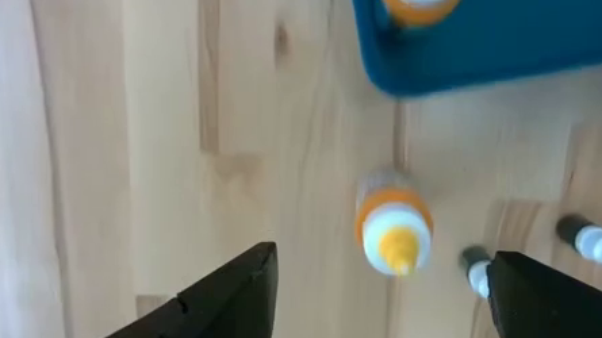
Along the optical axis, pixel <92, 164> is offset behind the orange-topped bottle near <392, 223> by 0.115m.
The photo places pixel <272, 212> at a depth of 0.273m.
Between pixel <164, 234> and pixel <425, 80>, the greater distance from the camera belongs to pixel <164, 234>.
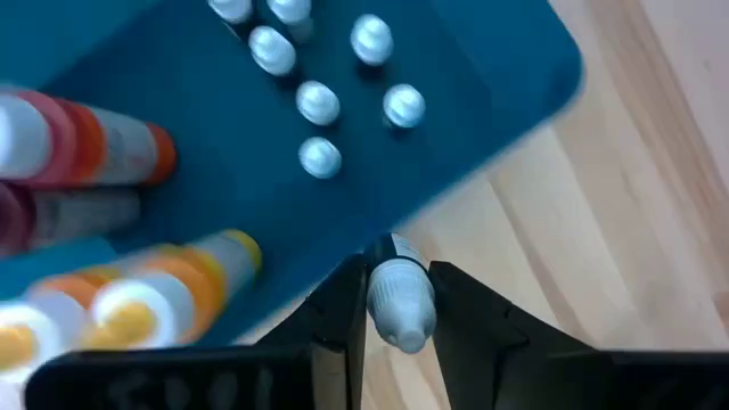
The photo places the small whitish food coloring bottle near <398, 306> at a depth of 0.085m.
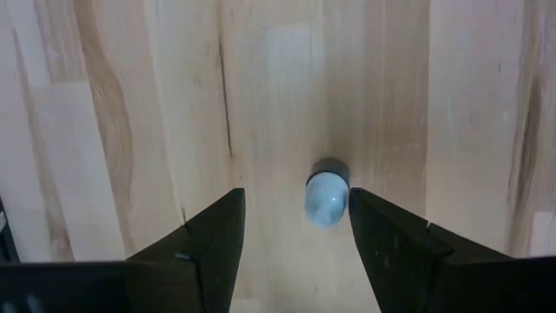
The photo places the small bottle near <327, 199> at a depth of 0.106m.
